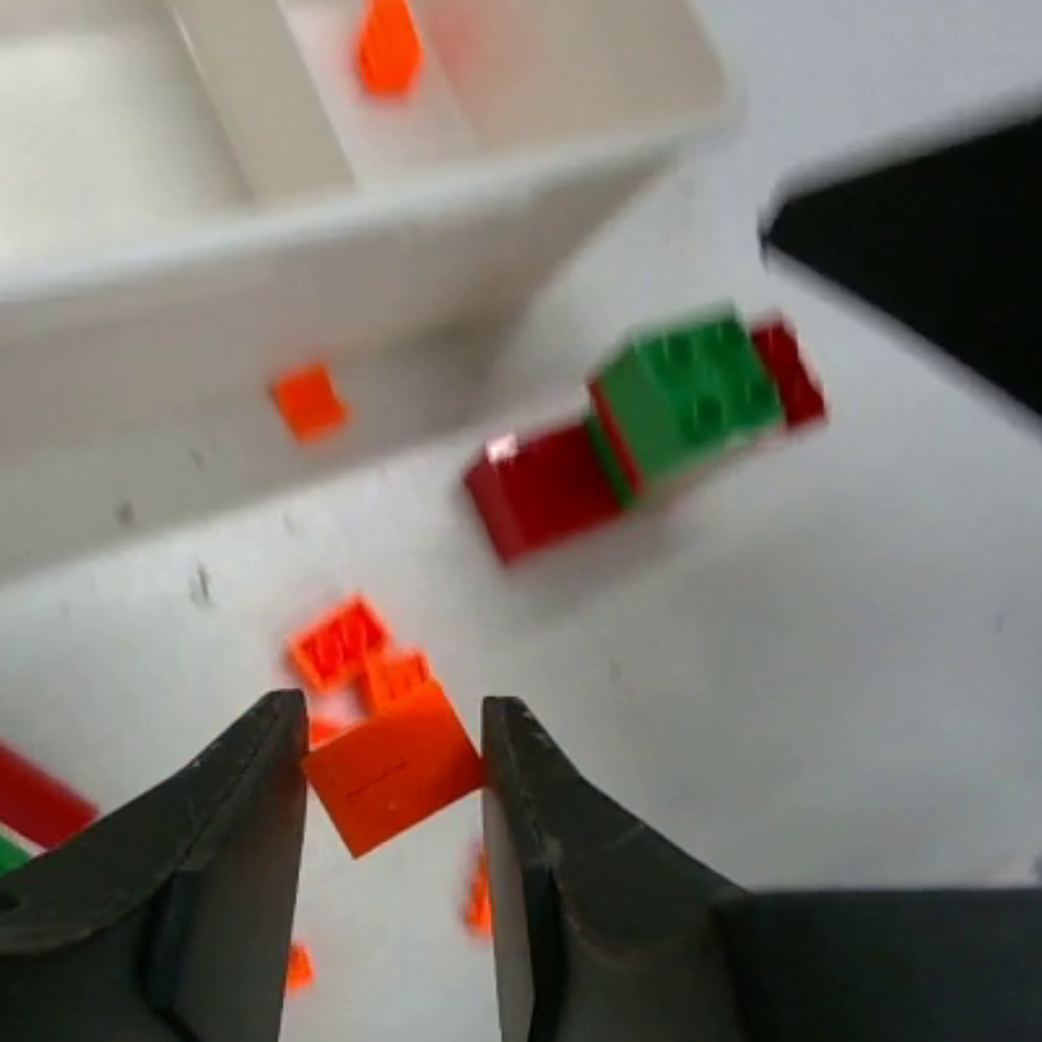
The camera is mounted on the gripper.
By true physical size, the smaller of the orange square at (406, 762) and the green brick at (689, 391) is the orange square.
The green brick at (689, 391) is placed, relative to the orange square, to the right in this shot.
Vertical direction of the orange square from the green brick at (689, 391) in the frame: down
